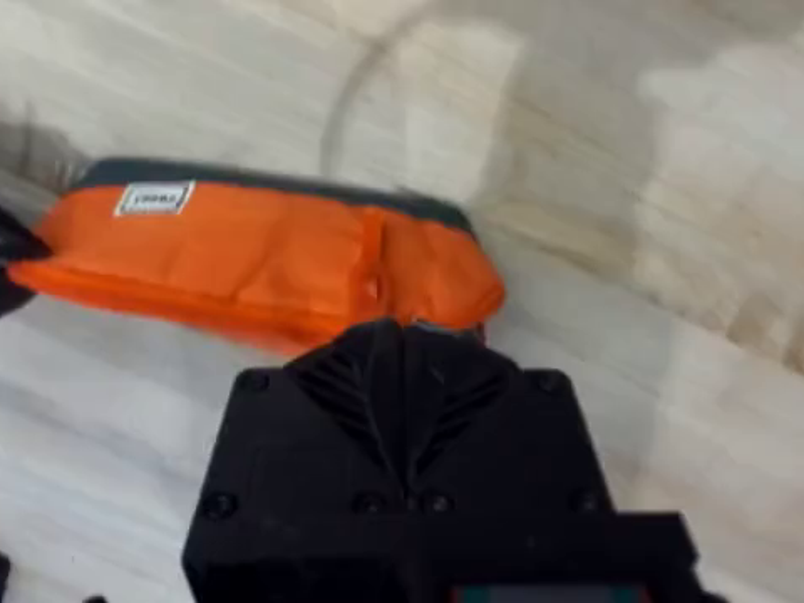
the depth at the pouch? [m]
0.27 m
